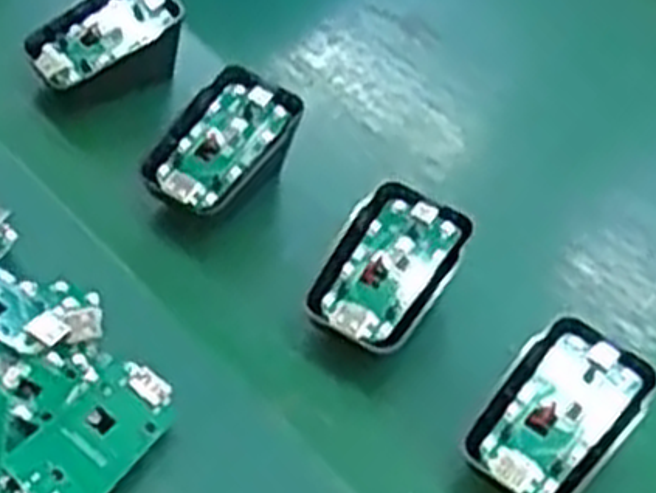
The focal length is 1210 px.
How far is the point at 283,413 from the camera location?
17.41 inches

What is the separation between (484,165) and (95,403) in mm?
232

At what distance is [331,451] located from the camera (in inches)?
17.23

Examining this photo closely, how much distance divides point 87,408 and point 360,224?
0.444 feet

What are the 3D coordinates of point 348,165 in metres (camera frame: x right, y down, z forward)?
(0.009, -0.037, 0.551)

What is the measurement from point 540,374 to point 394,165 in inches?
5.92

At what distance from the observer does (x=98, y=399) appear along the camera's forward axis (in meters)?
0.412

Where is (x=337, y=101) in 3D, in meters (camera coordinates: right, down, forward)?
(0.004, -0.069, 0.580)

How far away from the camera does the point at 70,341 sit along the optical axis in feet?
1.405

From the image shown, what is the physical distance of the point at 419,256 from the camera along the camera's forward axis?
473 millimetres

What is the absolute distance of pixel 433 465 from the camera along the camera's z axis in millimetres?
446

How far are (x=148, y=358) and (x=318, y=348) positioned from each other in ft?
0.232

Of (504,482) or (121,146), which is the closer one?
(504,482)

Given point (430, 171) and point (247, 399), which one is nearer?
point (247, 399)

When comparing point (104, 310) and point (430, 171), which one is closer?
point (104, 310)

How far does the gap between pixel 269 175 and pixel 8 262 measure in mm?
134

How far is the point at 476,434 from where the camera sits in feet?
1.397

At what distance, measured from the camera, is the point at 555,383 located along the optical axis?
1.432 ft

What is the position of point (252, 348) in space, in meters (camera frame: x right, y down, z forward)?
(-0.029, 0.039, 0.464)

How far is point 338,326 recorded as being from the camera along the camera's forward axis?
45.4 cm

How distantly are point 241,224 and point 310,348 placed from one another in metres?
0.077
